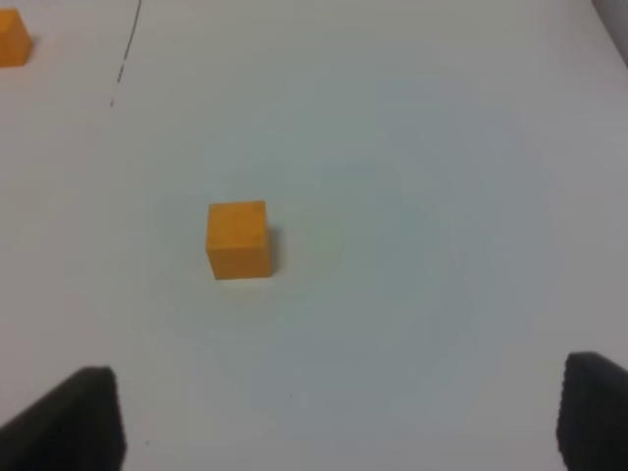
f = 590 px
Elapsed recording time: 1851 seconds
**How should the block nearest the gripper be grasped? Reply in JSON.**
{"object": "block nearest the gripper", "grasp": "close the jaws on two opposite side faces", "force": "gentle"}

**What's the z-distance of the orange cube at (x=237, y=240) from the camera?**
Roughly 37.7 centimeters

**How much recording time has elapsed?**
The elapsed recording time is 1851 seconds.

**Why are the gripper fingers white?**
The gripper fingers aren't white; they are black.

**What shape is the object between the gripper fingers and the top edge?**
It is shaped like a cube.

